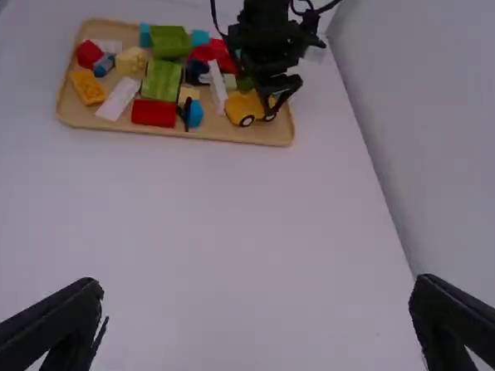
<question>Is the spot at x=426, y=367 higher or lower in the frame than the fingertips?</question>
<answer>The spot at x=426, y=367 is lower in the frame.</answer>
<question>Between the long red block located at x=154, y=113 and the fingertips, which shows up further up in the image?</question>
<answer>The long red block located at x=154, y=113 is further up in the image.</answer>
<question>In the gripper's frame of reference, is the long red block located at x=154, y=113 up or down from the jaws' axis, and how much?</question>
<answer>You'd move 5.8 centimetres down.</answer>
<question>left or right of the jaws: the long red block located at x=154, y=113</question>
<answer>I'm going with left.</answer>
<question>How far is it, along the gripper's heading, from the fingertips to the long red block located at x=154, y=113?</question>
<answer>That'd be 41.6 centimetres.</answer>
